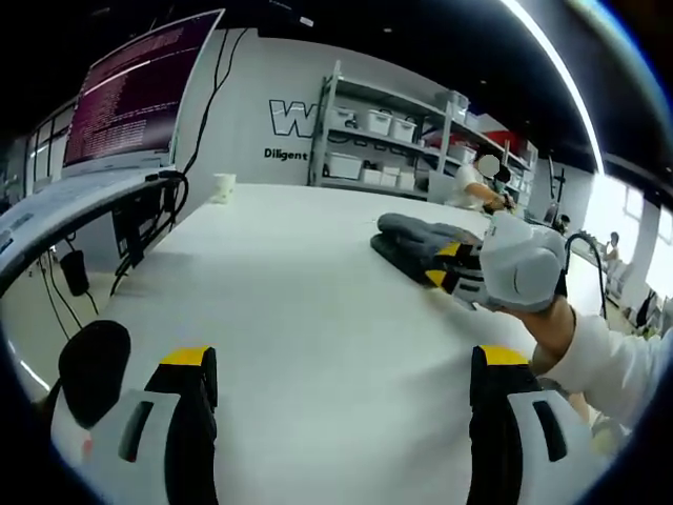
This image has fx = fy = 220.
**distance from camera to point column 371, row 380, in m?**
0.153 meters

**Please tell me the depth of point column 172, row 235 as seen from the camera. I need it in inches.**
13.3 inches

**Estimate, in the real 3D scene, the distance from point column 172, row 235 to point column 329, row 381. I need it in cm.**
38.9 centimeters

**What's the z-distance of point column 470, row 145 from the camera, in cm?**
312.4 centimeters

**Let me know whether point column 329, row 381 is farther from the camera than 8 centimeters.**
Yep

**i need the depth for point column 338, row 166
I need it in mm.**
2363 millimeters

